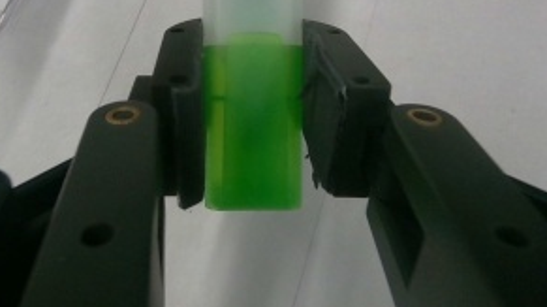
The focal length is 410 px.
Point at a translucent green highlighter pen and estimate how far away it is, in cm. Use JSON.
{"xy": [252, 38], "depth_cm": 8.9}
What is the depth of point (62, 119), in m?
0.162
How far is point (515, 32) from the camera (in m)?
0.155
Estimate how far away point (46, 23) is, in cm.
17.5
